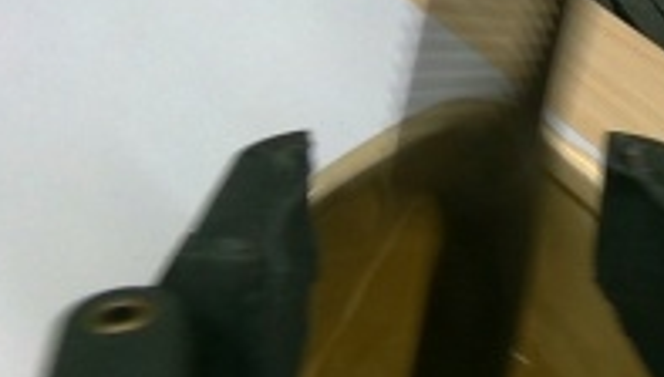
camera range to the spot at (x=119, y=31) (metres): 0.290
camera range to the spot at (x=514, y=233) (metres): 0.095
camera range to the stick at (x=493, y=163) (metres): 0.093
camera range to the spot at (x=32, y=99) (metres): 0.268
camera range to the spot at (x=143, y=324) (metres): 0.068
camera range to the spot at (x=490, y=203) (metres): 0.094
